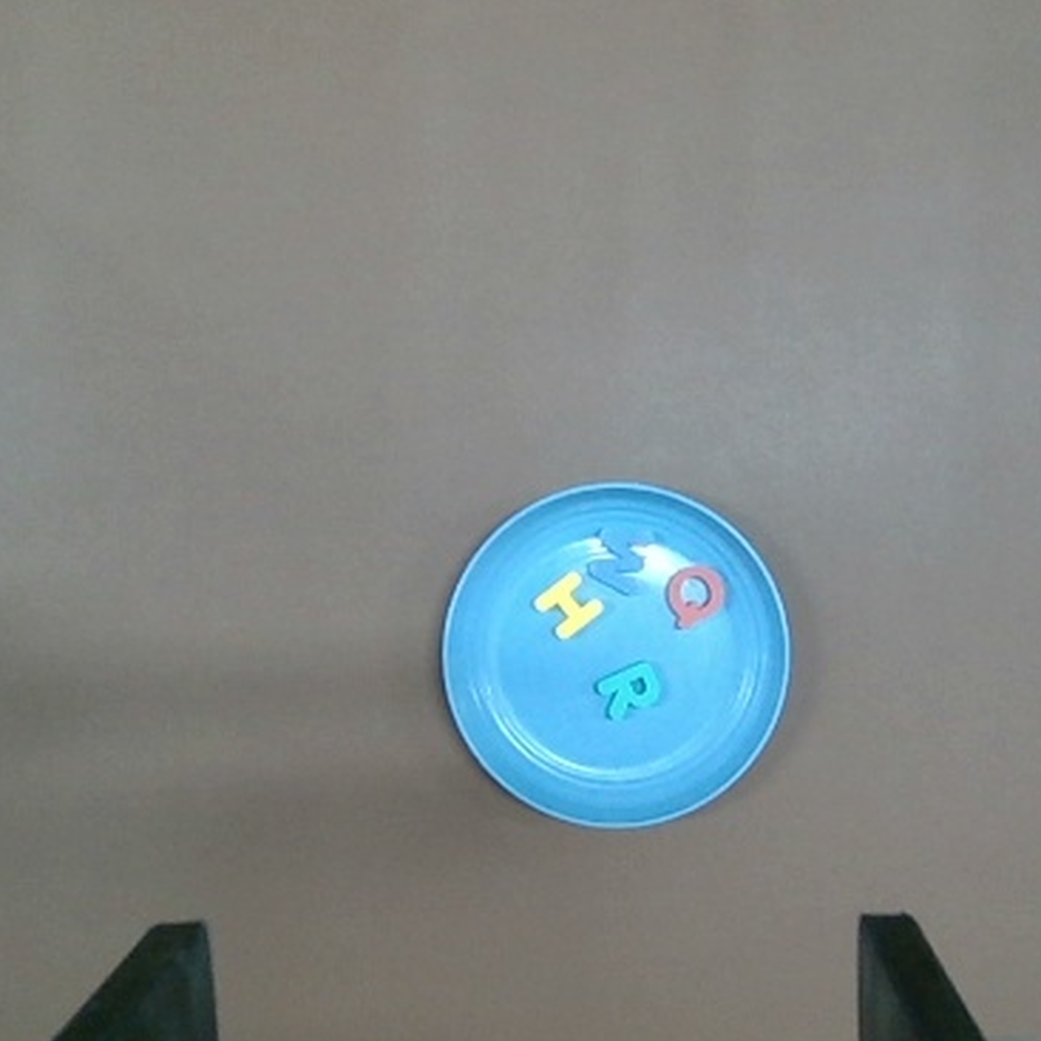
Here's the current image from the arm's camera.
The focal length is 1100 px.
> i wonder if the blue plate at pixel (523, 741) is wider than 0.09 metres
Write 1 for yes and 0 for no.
1
